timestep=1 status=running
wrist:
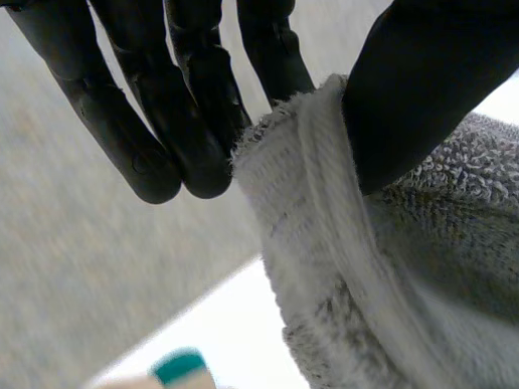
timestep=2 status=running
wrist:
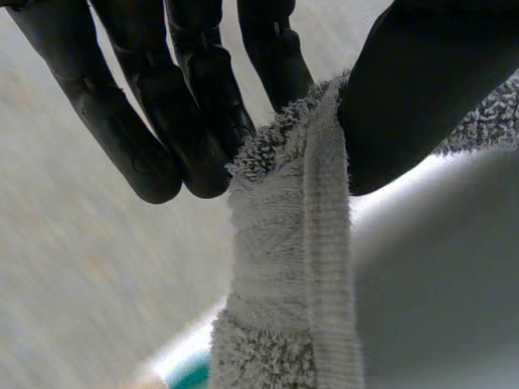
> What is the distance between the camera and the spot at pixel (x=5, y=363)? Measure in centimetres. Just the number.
50.4
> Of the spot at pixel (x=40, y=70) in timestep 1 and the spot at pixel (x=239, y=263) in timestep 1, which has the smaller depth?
spot at pixel (x=40, y=70) in timestep 1
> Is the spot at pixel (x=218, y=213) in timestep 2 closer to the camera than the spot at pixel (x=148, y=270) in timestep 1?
Yes.
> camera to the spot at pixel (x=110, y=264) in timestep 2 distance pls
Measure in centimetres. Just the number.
53.7
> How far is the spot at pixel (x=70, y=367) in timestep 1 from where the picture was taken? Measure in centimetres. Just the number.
66.4
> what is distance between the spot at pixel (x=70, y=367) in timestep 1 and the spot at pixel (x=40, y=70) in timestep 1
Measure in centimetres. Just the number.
49.1
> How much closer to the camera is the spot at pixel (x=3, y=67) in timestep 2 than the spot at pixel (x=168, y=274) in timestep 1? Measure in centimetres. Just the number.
22.0
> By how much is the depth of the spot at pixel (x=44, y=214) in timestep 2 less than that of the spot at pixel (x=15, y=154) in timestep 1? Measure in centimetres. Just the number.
7.7
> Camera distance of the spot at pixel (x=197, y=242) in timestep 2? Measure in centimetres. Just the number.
57.2
